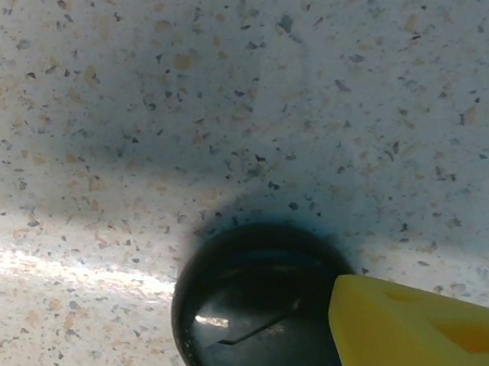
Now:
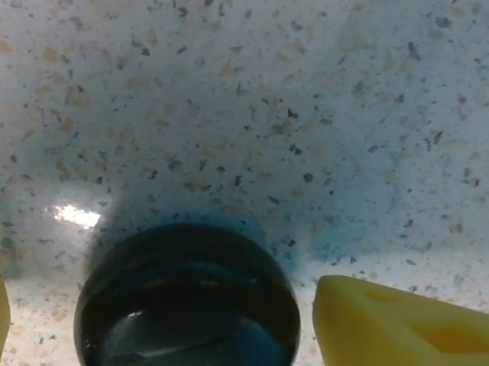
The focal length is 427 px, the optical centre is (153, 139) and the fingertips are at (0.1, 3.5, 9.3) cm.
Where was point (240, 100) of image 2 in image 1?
[215, 157]
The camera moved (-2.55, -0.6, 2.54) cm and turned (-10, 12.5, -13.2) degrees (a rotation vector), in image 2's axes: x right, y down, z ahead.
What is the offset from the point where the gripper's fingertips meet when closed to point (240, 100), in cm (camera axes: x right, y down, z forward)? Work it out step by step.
In image 1: (215, 157)
Lens distortion: small
Without the rotation = (215, 157) rotated by (10, -12.5, 13.2) degrees = (125, 86)
Shift in x = 125 − 240 = -115 px
Pixels from centre = 125 − 153 = -28 px
Depth = (focal length × move right − pixels from centre × move ahead) / shift = (427 × (-2.55) − (-28) × 2.54) / (-115) = (-1088.85 − (-71.12)) / (-115) = -1017.73 / (-115) = 8.8 cm
Right of the camera = (x − centre x) × depth / focal length = (240 − 153) × 8.8 / 427 = 1.8 cm
Down from the camera = (y − centre y) × depth / focal length = (100 − 139) × 8.8 / 427 = -0.8 cm
From the fingertips = (right, down, depth) − fingertips = (1.8, -0.8, 8.8) − (0.1, 3.5, 9.3) = (1.7, -4.3, -0.5) cm
Would the fingertips close on that exact spot? no
